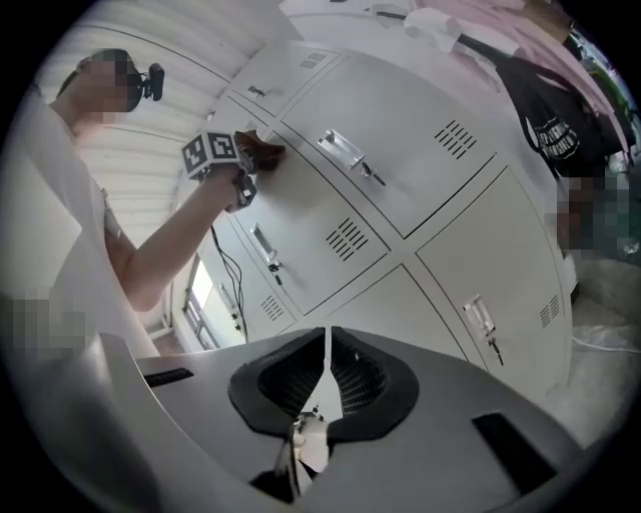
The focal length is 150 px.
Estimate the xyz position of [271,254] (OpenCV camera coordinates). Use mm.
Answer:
(-130, -1, 371)

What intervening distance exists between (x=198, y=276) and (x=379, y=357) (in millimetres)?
3207

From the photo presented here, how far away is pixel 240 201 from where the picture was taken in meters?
0.28

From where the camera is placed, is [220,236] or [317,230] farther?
[220,236]

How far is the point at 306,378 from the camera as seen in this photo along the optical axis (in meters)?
0.08

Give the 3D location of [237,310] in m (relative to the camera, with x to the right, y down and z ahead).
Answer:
(-0.293, 0.187, 0.462)

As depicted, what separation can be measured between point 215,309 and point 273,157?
2723mm

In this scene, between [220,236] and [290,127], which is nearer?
[290,127]

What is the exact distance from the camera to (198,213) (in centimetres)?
20.5

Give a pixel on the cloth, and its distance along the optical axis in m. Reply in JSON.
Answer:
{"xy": [265, 151], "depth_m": 0.305}

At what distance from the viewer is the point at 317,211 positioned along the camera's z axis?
306 millimetres

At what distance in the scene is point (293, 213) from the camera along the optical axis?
1.082 ft

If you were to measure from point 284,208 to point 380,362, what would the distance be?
0.34 meters

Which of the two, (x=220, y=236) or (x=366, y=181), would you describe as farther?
(x=220, y=236)

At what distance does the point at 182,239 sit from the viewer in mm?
195

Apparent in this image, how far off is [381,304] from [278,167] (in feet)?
1.25

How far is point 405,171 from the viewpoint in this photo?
22.9 centimetres

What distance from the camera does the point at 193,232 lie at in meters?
0.21
